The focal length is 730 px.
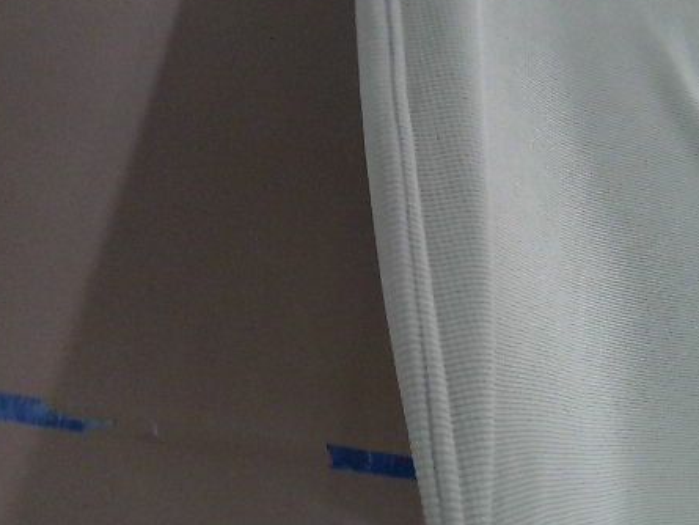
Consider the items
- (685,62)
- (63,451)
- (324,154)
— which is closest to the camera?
(63,451)

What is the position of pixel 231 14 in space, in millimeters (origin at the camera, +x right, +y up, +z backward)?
(-48, 103, -311)

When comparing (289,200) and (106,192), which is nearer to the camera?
(106,192)

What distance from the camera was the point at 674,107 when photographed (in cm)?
39.4

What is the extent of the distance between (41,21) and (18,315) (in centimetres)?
11.0

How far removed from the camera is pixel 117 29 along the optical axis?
29.5cm

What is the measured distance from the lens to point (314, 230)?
0.319m

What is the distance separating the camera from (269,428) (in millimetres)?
307

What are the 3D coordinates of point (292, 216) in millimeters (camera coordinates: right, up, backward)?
(-24, 20, -316)

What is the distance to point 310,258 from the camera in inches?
12.52

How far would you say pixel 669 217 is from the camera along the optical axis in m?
0.389

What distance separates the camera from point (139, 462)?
0.947 feet

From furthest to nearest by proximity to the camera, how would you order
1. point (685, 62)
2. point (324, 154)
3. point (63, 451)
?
1. point (685, 62)
2. point (324, 154)
3. point (63, 451)

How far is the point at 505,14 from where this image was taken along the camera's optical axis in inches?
14.06

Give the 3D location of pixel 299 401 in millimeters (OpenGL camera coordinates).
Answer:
(-21, -59, -313)

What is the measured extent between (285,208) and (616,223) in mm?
177

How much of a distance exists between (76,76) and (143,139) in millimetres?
33

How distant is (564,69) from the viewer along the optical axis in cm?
37.0

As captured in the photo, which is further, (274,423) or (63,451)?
(274,423)

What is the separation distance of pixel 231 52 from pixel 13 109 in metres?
0.086

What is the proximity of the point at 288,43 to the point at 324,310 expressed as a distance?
4.56 inches

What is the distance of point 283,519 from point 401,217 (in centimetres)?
17.2
